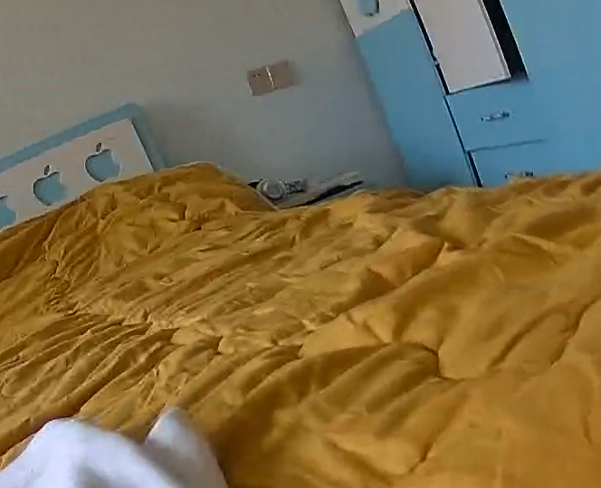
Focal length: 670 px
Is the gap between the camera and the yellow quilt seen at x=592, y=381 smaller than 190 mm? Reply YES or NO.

YES

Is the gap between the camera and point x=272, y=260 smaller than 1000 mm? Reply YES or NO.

YES

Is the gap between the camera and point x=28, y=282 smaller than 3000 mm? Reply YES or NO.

YES

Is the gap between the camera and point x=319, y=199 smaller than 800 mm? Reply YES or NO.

NO

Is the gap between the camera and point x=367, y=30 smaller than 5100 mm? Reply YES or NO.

YES

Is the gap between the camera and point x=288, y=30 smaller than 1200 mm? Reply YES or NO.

NO

